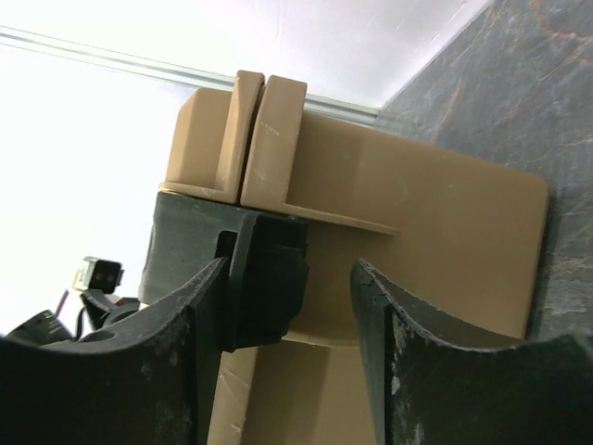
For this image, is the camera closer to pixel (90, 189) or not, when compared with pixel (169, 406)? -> No.
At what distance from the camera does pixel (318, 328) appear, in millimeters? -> 178
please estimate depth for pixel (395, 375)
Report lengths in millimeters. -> 89
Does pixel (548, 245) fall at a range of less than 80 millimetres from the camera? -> No.
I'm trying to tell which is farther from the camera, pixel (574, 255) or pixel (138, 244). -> pixel (138, 244)
